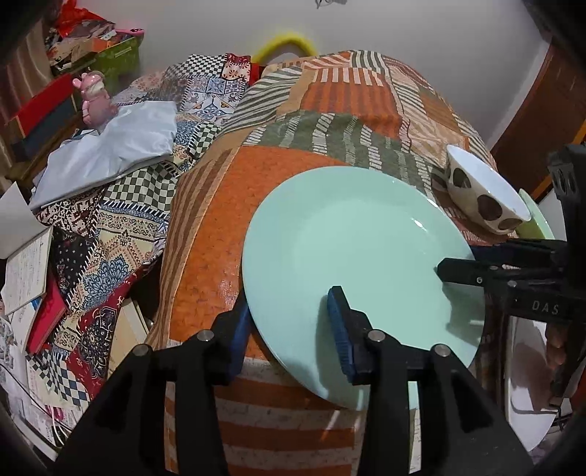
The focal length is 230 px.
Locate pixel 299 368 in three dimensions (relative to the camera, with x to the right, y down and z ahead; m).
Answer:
(0.003, 0.060, 0.091)

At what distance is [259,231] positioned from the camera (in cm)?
12.7

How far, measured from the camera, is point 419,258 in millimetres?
153

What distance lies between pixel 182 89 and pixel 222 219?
2.391 feet

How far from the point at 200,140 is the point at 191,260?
1.358 feet

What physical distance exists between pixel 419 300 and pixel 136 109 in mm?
759

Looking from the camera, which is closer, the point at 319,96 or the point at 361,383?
the point at 361,383

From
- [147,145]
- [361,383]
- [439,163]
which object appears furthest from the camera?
[147,145]

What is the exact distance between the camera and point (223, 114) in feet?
1.987

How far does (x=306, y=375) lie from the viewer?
8.9 cm

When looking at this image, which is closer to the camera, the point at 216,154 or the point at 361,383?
the point at 361,383

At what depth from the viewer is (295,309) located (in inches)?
4.39

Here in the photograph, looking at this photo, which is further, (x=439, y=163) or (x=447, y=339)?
(x=439, y=163)

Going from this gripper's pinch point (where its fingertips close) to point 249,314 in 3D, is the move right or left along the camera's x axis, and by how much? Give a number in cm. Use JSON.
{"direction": "left", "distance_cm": 2.1}

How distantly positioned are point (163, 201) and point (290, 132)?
0.276 metres

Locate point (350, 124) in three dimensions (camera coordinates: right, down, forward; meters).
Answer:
(0.076, -0.150, 0.269)

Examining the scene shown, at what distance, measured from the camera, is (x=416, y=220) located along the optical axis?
17.2 cm

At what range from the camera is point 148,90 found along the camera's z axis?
1.848ft

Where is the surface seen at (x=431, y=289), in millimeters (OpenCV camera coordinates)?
(101, 39, 139)

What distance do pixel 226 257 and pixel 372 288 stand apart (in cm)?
9.3

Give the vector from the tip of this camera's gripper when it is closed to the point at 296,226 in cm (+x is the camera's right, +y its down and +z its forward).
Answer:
(0.2, -4.1, 1.1)

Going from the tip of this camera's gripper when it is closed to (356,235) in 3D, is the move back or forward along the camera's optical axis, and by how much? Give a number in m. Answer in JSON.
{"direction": "forward", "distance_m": 0.023}

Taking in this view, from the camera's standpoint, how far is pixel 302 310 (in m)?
0.113

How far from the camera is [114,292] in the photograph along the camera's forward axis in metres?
0.178

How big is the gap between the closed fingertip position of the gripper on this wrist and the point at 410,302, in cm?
7.8

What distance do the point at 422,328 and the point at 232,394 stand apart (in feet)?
0.394

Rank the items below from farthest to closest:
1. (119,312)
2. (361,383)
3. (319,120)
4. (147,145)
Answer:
(147,145) → (319,120) → (119,312) → (361,383)
